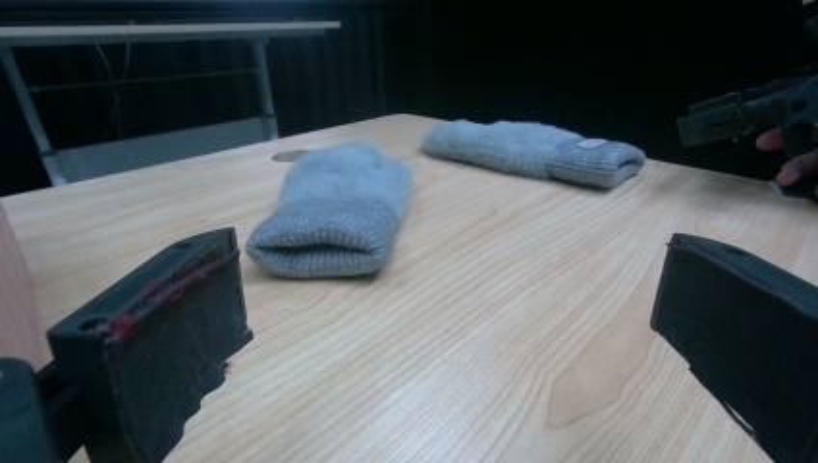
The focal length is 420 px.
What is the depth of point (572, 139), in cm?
39.8
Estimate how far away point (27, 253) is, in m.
0.283
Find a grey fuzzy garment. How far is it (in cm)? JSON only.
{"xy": [533, 149], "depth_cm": 39.3}
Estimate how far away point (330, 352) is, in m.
0.192
